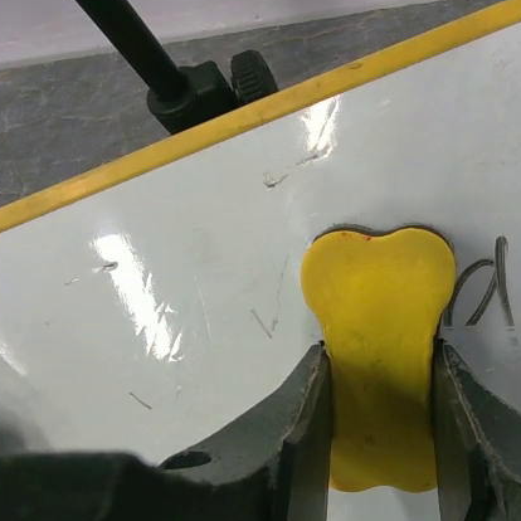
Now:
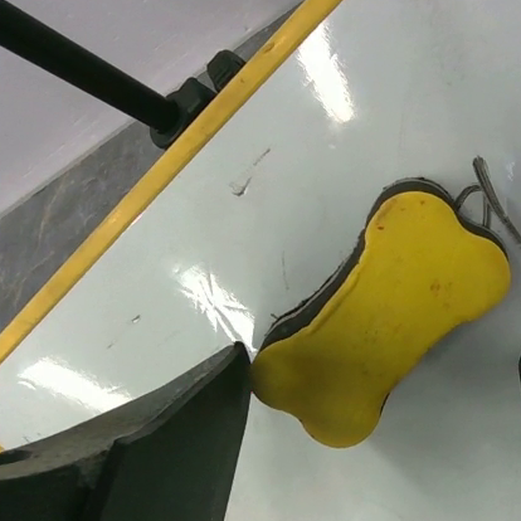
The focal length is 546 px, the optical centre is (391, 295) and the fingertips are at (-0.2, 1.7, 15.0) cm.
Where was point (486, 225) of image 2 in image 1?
[486, 300]
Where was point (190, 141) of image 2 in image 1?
[244, 118]
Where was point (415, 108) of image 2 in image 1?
[467, 173]
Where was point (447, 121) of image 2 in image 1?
[489, 195]
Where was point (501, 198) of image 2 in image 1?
[508, 279]
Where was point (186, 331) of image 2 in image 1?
[156, 296]
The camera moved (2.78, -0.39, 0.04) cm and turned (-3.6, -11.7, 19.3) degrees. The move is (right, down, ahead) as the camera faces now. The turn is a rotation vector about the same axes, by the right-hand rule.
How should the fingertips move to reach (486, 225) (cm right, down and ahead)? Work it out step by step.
In image 1: (486, 300)
Lens distortion: small
Without the rotation = (486, 300) rotated by (3.6, 11.7, -19.3) degrees = (595, 212)
Disparity in x = 595 − 486 = 109 px
Pixels from centre = 595 − 391 = 204 px
Depth = (focal length × move right − pixels from centre × move ahead) ÷ disparity = (546 × 2.78 − 204 × 0.04) ÷ 109 = (1517.88 − 8.16) ÷ 109 = 1509.72 ÷ 109 = 13.9 cm
Right of the camera = (x − centre x) × depth ÷ focal length = (486 − 391) × 13.9 ÷ 546 = 2.4 cm
Down from the camera = (y − centre y) × depth ÷ focal length = (225 − 295) × 13.9 ÷ 546 = -1.8 cm
From the fingertips = (right, down, depth) − fingertips = (2.4, -1.8, 13.9) − (-0.2, 1.7, 15.0) = (2.6, -3.5, -1.1) cm
If I closed now, would that point be between the fingertips? no
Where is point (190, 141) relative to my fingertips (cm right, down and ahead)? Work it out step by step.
In image 1: (244, 118)
Lens distortion: small
Without the rotation = (244, 118) rotated by (3.6, 11.7, -19.3) degrees = (301, 128)
Disparity in x = 301 − 190 = 111 px
Pixels from centre = 301 − 391 = -90 px
Depth = (focal length × move right − pixels from centre × move ahead) ÷ disparity = (546 × 2.78 − (-90) × 0.04) ÷ 111 = (1517.88 − (-3.6)) ÷ 111 = 1521.48 ÷ 111 = 13.7 cm
Right of the camera = (x − centre x) × depth ÷ focal length = (190 − 391) × 13.7 ÷ 546 = -5.0 cm
Down from the camera = (y − centre y) × depth ÷ focal length = (141 − 295) × 13.7 ÷ 546 = -3.9 cm
From the fingertips = (right, down, depth) − fingertips = (-5.0, -3.9, 13.7) − (-0.2, 1.7, 15.0) = (-4.8, -5.6, -1.3) cm
If I closed now, would that point be between the fingertips? no
